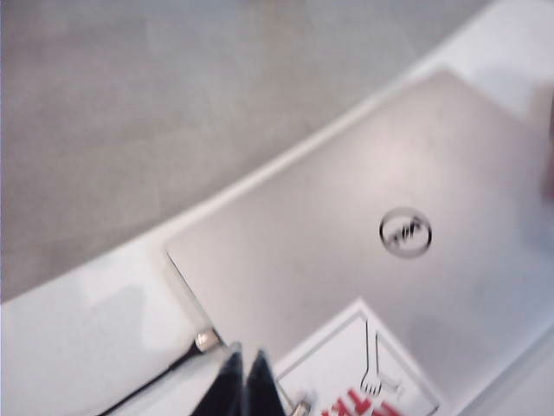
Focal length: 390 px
the point at [252, 352] camera distance: 279 mm.
more distant of the point at [267, 103] / the point at [193, 295]: The point at [267, 103].
camera range to the point at [228, 289]: 301 mm.
distance from camera to the point at [221, 165]: 1212 mm.
the point at [475, 324] range from camera: 277 mm.
point-to-point distance the point at [252, 352]–the point at [228, 289]: 50 mm.
